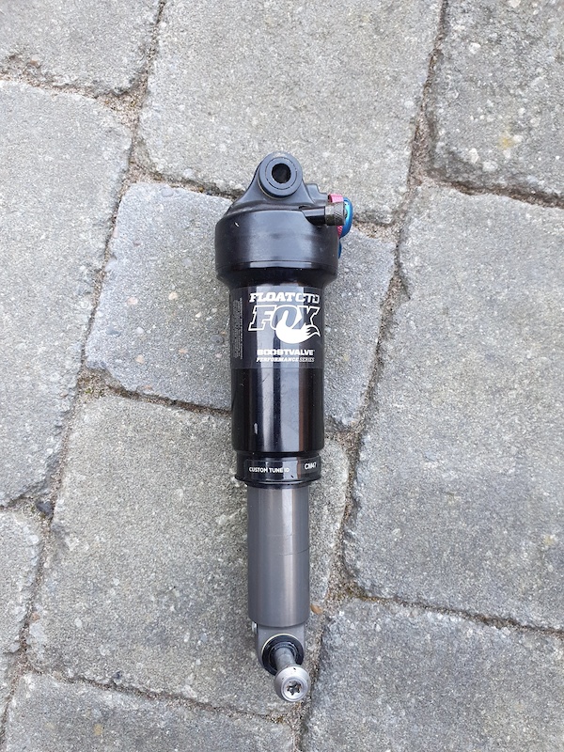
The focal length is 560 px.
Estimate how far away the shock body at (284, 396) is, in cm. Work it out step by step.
Endpoints: (298, 161), (257, 649)
True size ~ 20.6 cm
Size in pixels = sqrt((298 - 257)**2 + (649 - 161)**2) = 490 px
Depth = focal length * true size / size in pixels = 560 * 20.6 / 490 = 23.5 cm
